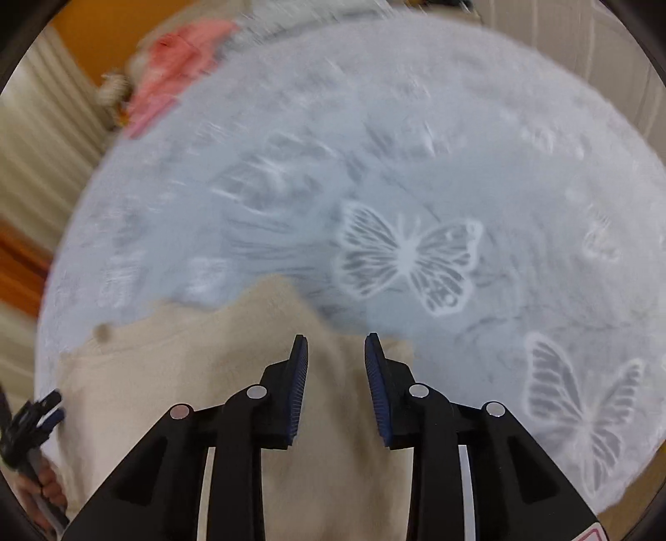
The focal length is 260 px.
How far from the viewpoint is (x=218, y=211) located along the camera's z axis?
263 mm

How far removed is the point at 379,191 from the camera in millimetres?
214

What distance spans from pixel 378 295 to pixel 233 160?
0.269 metres

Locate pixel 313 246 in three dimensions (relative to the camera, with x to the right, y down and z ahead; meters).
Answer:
(-0.017, -0.027, 0.208)

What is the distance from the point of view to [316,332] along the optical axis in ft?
0.543

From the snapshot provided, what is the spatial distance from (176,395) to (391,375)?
185mm

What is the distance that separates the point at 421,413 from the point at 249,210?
239 mm

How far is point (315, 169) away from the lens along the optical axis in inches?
9.76

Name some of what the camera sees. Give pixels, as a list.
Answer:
- pink garment (175, 70)

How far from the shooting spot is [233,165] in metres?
0.297

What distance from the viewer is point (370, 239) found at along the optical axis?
19.7cm

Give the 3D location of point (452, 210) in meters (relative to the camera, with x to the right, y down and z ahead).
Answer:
(0.096, -0.057, 0.189)

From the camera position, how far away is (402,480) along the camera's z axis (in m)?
0.114

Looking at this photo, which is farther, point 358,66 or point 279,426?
point 358,66

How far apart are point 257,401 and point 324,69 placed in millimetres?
561

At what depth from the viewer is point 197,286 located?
22.5cm

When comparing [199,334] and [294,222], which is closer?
[199,334]

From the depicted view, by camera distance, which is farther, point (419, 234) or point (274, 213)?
point (274, 213)
